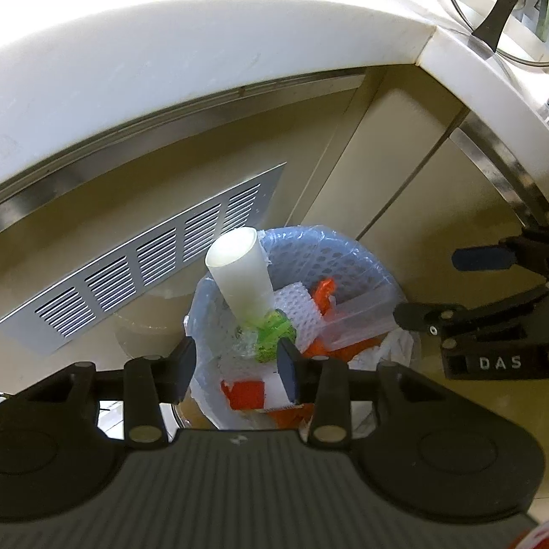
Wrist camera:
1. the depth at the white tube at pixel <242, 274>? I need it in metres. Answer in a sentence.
From where the picture was taken, the white tube at pixel <242, 274> is about 0.268 m away.
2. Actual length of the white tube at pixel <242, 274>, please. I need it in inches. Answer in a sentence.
Measured along its longest side, the white tube at pixel <242, 274> is about 3.6 in.
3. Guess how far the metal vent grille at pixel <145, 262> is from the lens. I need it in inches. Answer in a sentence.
From the lens, the metal vent grille at pixel <145, 262> is about 9.1 in away.
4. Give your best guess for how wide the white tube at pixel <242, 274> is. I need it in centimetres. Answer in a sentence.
Edge to edge, the white tube at pixel <242, 274> spans 4.5 cm.
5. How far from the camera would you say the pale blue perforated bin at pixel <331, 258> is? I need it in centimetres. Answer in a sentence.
The z-distance from the camera to the pale blue perforated bin at pixel <331, 258> is 35.5 cm.
